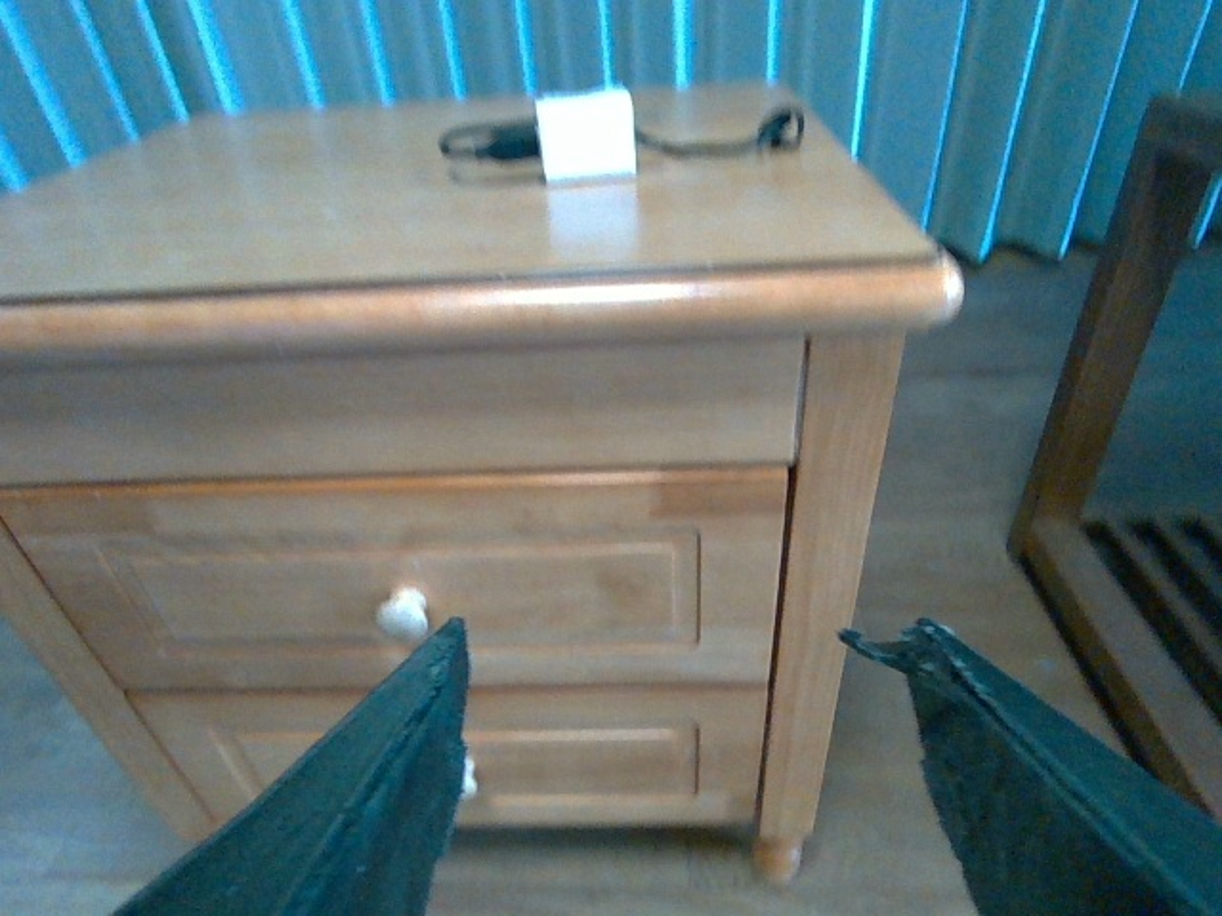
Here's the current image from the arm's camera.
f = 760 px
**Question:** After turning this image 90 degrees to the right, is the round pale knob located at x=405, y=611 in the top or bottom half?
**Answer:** top

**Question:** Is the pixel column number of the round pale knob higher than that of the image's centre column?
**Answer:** no

